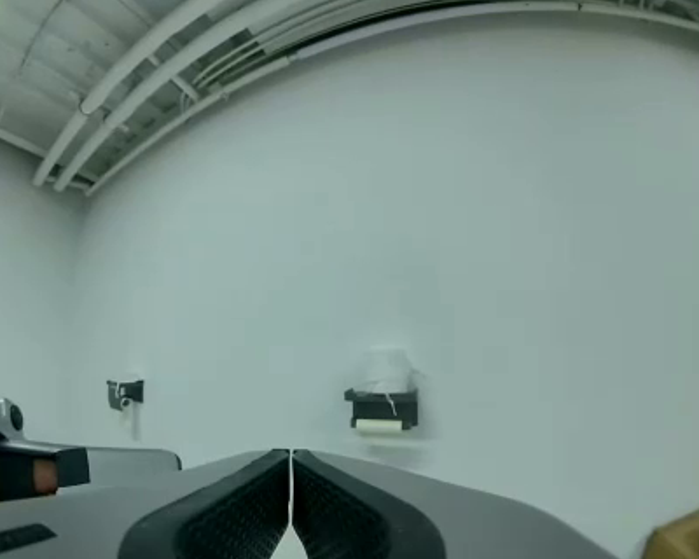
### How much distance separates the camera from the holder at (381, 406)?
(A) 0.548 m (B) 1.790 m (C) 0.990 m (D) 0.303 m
(A)

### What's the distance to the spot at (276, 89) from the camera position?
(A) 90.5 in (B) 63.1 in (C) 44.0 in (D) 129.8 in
(C)

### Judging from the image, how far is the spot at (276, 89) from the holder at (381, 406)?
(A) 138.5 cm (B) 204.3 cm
(A)

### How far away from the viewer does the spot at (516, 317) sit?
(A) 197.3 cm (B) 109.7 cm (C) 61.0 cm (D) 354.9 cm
(C)

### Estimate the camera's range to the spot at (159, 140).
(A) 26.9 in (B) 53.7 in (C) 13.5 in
(B)

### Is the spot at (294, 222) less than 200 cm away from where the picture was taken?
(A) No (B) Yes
(B)

